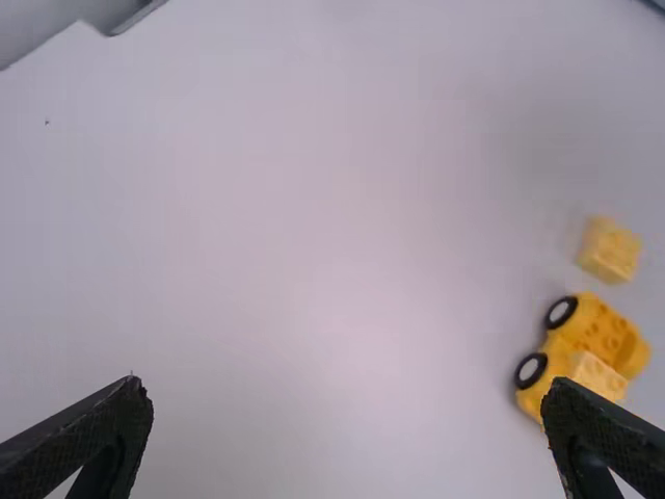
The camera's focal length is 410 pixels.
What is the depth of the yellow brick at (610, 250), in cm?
30.4
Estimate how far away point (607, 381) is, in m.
0.24
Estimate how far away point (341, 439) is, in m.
0.25
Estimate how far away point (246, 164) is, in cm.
29.2
